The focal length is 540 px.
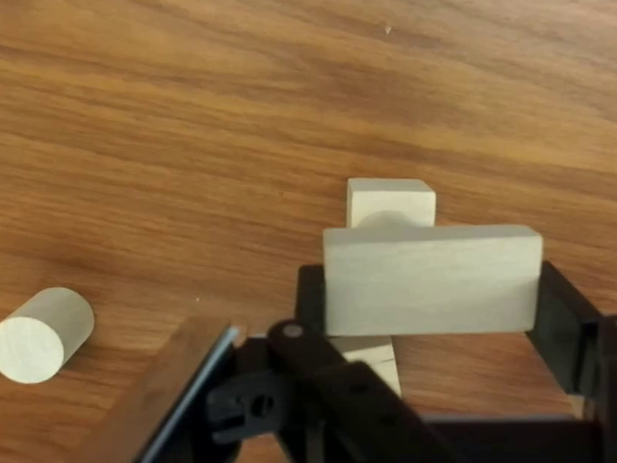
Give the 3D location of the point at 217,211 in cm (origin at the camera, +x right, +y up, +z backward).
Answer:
(-3.8, 0.9, -23.5)

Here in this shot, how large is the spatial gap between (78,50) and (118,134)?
0.03 meters

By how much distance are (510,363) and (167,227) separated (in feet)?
0.56

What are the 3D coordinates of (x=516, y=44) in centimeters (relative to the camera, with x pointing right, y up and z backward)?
(8.2, 7.4, -21.1)

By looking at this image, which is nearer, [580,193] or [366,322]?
[366,322]

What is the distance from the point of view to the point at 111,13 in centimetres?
21.5

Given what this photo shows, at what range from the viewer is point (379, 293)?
0.15m

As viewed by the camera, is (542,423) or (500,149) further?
(500,149)

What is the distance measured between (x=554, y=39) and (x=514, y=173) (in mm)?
54

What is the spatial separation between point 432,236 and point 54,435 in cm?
22.0

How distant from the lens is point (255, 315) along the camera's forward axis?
247 mm

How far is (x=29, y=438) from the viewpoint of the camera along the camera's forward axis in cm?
27.1

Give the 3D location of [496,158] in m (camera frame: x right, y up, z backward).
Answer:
(0.078, 0.030, -0.223)

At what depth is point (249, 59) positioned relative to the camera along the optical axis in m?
0.22

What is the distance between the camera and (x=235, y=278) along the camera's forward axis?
243mm

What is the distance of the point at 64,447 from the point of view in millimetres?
272

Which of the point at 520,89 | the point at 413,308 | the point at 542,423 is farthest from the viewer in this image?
the point at 520,89

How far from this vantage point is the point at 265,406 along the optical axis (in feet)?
0.38

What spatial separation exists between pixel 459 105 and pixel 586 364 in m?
0.12

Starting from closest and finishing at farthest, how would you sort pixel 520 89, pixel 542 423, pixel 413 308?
pixel 542 423, pixel 413 308, pixel 520 89

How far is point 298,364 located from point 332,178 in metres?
0.13

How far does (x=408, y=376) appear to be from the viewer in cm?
26.1

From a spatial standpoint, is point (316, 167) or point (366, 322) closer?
point (366, 322)
